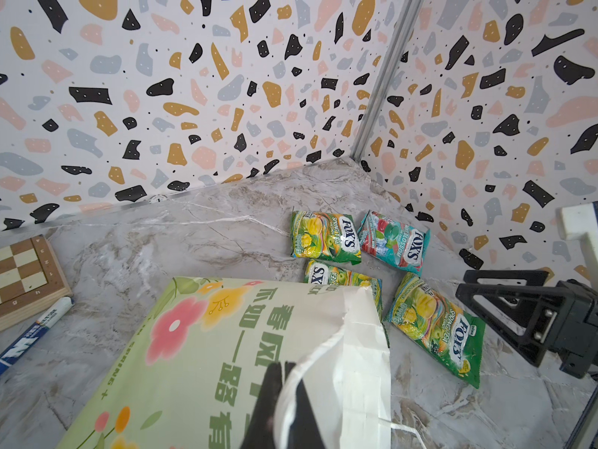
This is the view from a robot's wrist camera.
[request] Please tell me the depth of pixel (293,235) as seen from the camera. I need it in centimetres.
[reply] 51.7 cm
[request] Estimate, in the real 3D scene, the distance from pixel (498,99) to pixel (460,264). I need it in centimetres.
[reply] 33.5 cm
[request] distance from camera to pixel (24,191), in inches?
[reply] 16.6 in
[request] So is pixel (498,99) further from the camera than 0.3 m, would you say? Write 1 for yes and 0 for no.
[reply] 1
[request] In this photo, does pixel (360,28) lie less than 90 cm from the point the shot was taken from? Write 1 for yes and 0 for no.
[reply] 1
